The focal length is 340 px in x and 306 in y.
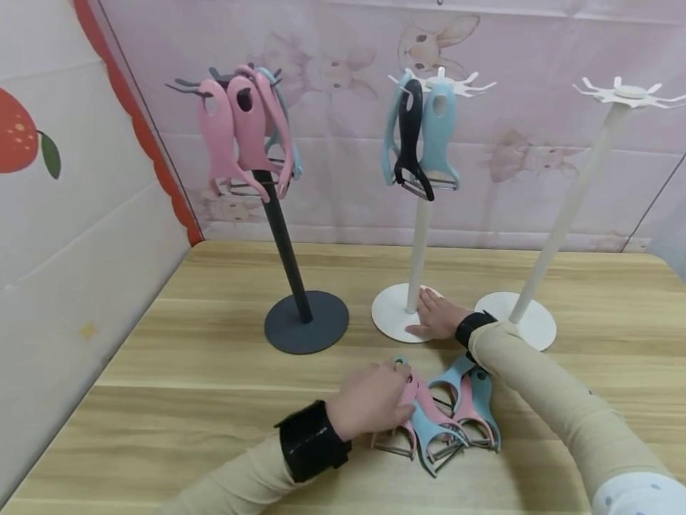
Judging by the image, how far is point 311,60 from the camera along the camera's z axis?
1.718 ft

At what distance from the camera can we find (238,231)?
0.762 meters

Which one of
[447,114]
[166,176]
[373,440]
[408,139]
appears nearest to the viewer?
[447,114]

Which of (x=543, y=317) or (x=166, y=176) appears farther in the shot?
(x=166, y=176)

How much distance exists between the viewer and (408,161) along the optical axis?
34.6cm

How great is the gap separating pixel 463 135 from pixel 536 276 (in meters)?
0.297

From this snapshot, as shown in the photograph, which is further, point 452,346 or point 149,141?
point 149,141

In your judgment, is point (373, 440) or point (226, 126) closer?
point (226, 126)

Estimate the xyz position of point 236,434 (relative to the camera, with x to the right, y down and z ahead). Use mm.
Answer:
(-135, 253, 468)

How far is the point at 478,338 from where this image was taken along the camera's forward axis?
41.7 centimetres

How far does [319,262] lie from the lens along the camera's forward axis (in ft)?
2.349

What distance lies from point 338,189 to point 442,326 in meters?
0.352

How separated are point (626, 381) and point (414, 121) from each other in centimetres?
50.0

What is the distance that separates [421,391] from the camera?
46.3cm

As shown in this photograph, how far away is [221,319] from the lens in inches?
24.09

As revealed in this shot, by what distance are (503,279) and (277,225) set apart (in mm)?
450

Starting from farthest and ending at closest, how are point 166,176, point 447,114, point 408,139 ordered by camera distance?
point 166,176 > point 408,139 > point 447,114

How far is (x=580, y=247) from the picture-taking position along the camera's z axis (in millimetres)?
682

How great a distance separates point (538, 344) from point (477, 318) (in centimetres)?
15.1

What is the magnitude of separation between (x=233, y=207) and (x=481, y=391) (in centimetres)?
58.7

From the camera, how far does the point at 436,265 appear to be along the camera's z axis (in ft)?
2.239

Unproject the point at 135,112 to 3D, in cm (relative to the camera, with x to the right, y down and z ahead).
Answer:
(-31.9, -25.2, 59.2)

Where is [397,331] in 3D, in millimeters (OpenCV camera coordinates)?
(89, 134, 557)
